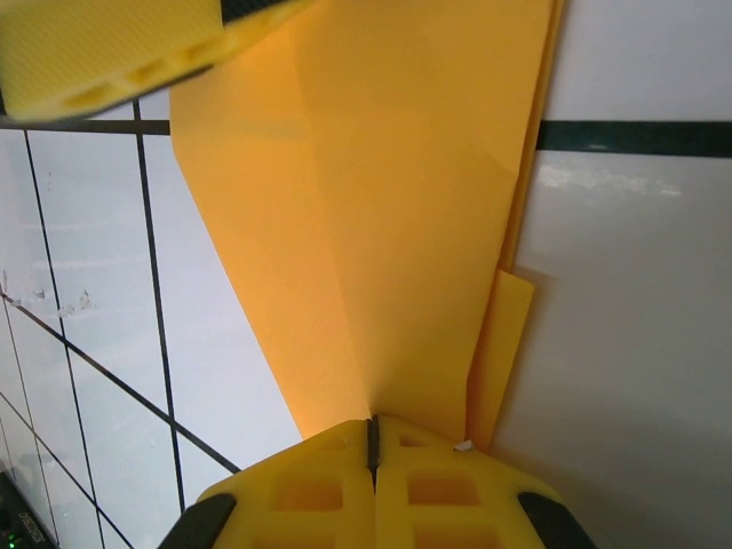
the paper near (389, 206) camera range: 3.1 in.
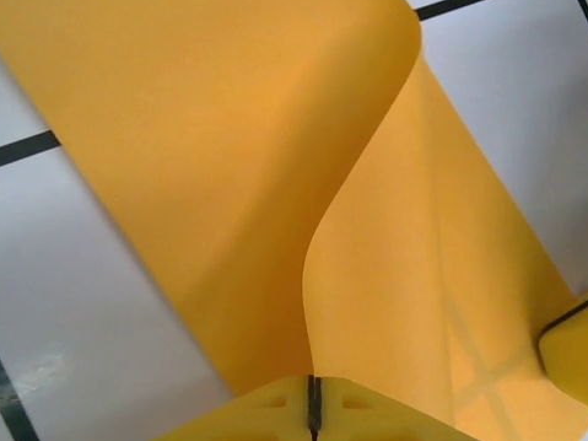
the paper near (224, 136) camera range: 4.6 in.
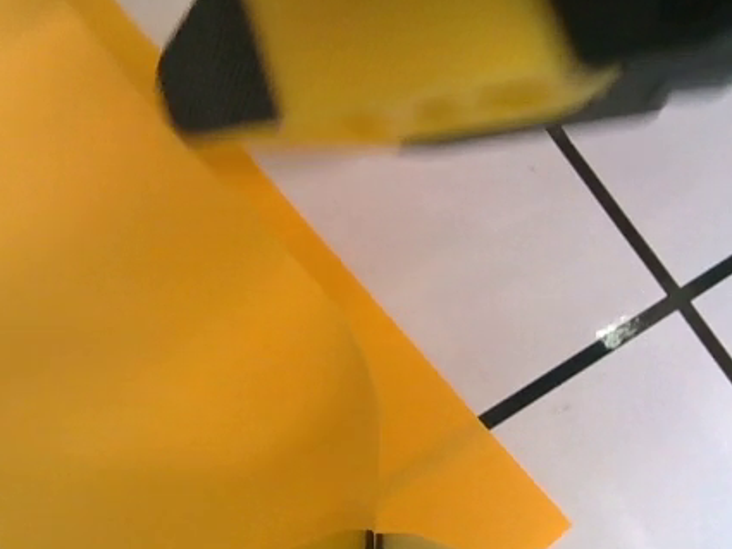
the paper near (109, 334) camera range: 6.0 in.
